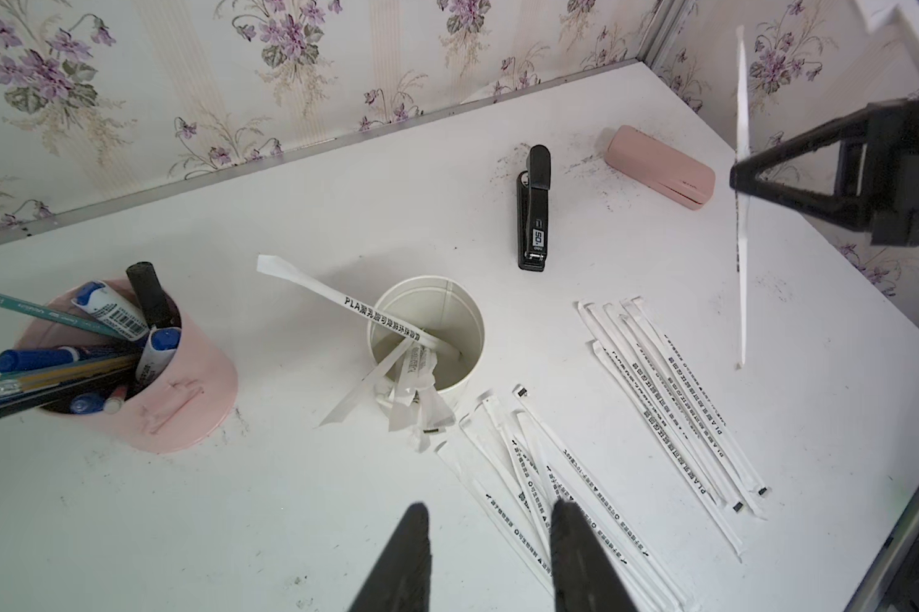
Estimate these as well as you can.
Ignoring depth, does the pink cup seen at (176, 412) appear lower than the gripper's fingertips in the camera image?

no

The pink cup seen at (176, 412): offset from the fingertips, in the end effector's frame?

left 23.4 cm, down 12.3 cm and forward 16.8 cm

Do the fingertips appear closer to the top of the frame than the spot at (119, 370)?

no

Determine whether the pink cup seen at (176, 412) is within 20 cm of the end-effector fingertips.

no

